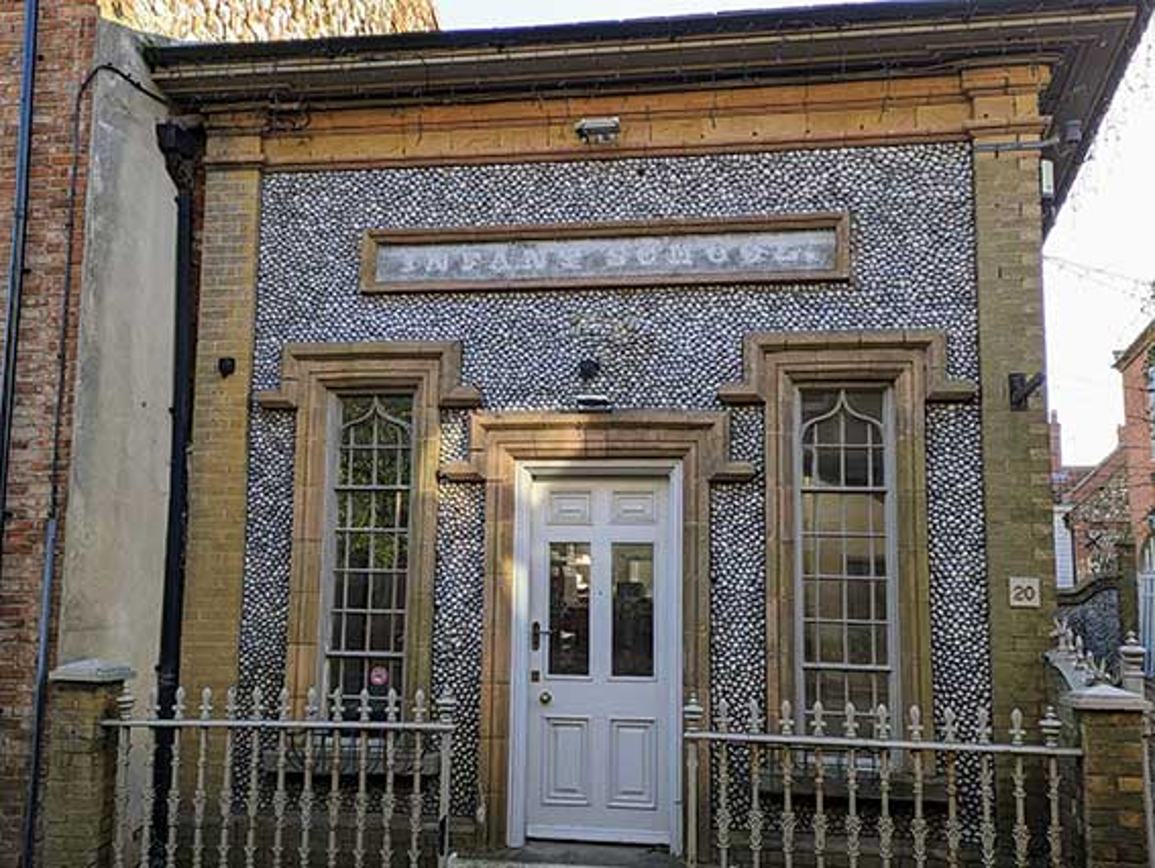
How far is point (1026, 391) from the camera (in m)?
6.273
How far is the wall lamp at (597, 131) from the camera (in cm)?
687.5
